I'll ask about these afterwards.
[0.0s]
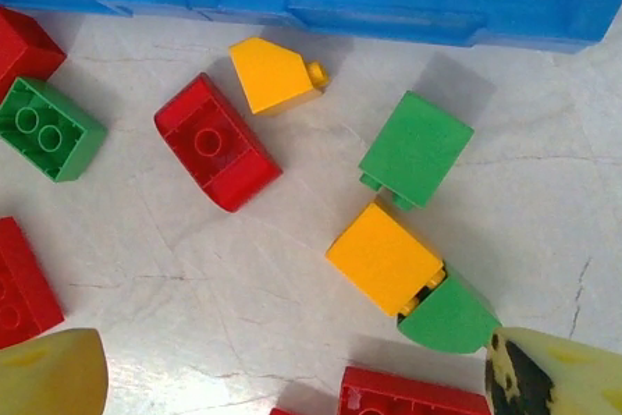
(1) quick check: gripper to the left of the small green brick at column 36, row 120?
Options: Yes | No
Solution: No
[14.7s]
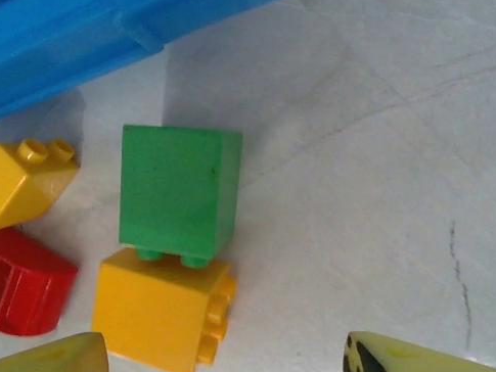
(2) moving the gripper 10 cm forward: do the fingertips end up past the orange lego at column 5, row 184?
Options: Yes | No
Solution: Yes
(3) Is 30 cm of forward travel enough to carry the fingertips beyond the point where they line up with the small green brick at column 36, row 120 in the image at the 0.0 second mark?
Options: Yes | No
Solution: Yes
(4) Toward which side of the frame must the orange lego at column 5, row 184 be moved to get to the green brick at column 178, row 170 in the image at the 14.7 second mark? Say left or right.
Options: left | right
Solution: right
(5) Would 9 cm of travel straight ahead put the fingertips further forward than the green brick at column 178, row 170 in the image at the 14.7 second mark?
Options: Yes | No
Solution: Yes
